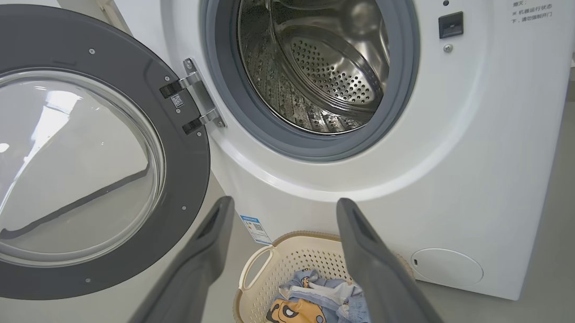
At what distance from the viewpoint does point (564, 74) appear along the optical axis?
22.8 centimetres

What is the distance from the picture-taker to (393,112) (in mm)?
342

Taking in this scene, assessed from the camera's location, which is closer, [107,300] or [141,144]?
[141,144]

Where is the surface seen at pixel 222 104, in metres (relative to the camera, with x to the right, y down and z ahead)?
(-0.122, -0.107, 0.487)

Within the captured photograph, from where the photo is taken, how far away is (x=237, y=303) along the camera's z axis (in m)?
0.455

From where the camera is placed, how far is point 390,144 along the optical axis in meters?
0.378

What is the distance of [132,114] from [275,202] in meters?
0.323

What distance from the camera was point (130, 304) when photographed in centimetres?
71.4

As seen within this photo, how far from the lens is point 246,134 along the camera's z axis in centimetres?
50.7

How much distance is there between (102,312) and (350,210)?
0.943 meters

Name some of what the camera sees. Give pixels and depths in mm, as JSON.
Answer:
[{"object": "basket", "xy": [304, 251], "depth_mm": 572}, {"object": "door hinge", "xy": [203, 96], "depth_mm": 480}]

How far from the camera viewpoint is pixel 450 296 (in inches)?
18.81

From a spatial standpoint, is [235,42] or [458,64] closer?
[458,64]

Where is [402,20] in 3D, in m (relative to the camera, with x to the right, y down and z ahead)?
(0.122, -0.150, 0.278)

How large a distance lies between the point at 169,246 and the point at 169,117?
0.838 ft

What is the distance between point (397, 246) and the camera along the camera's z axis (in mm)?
469

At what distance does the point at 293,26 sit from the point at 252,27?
11.9cm

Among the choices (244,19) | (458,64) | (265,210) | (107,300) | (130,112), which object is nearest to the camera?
(458,64)
